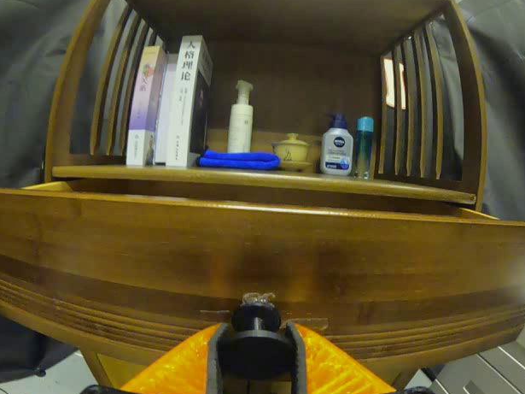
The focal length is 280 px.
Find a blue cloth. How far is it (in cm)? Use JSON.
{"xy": [213, 159], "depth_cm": 44.1}
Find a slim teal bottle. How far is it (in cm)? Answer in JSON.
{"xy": [365, 125], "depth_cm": 50.1}
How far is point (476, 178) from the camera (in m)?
0.27
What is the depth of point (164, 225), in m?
0.14
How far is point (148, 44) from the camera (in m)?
0.44
